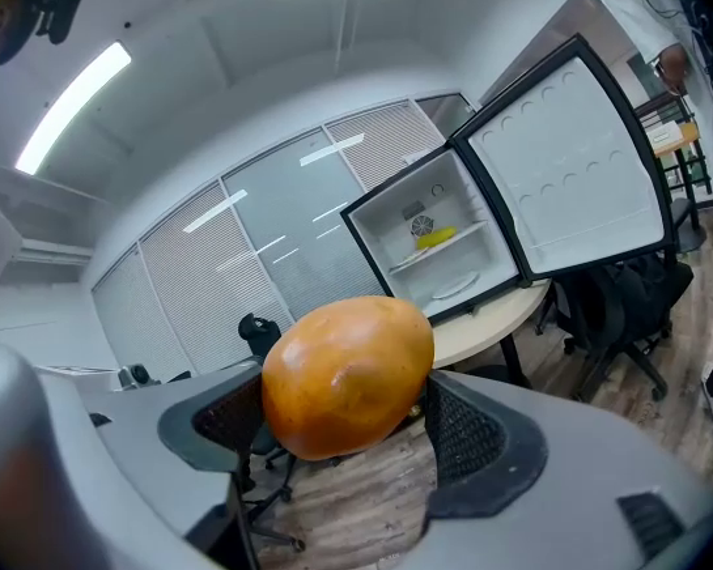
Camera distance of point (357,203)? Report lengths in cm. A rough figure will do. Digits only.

58

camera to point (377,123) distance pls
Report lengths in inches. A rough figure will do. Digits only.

65

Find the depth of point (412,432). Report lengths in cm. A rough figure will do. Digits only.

103

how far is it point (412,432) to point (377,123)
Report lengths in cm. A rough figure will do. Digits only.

259

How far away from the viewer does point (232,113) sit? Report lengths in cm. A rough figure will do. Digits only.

147

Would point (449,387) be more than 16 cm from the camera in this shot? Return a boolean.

false

